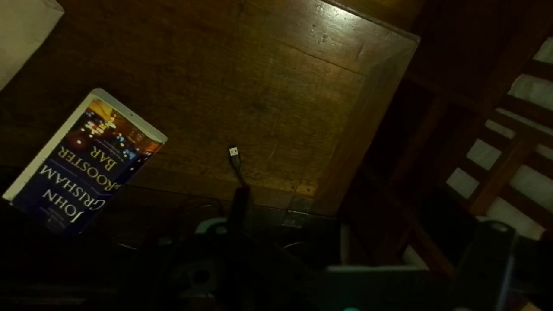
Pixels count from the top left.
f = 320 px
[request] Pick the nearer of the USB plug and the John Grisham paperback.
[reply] John Grisham paperback
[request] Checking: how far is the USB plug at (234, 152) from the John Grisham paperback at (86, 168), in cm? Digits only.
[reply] 19.8
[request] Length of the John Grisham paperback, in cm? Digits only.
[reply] 19.8
